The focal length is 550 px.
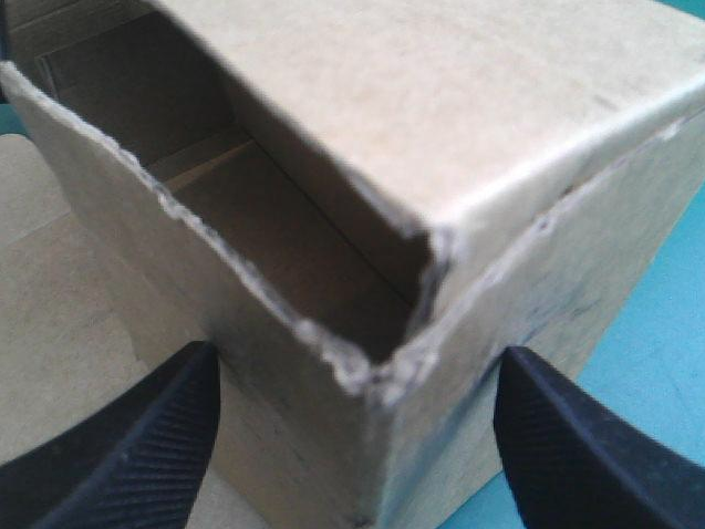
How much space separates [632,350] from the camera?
25.5 cm

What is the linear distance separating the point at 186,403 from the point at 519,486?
66 millimetres

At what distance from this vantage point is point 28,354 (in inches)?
10.76

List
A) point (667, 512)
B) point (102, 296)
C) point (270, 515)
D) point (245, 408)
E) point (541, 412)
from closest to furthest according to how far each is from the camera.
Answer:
1. point (667, 512)
2. point (541, 412)
3. point (245, 408)
4. point (270, 515)
5. point (102, 296)

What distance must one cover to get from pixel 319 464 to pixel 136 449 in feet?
0.152

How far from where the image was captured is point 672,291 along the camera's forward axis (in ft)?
0.880

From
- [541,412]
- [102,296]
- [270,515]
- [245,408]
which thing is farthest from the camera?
[102,296]

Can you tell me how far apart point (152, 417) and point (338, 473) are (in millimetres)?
41

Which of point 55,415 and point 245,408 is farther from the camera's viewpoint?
point 55,415

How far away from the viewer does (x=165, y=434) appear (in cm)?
9.3

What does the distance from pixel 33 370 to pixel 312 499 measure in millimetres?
192

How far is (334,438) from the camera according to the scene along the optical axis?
0.327ft

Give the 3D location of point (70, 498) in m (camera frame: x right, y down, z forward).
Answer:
(-0.033, 0.027, 0.065)

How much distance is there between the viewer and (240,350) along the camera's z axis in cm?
11.2

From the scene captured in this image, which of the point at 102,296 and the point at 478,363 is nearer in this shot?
the point at 478,363

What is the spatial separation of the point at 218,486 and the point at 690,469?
202mm

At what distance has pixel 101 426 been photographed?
0.277ft

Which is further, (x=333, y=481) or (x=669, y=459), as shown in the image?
(x=333, y=481)

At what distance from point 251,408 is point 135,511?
54 mm

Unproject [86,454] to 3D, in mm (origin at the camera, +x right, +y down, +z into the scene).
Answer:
(-36, 26, 76)

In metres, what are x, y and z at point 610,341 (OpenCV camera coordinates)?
(0.119, 0.035, 0.258)

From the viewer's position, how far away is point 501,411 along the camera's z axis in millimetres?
118

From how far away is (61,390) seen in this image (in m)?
0.262
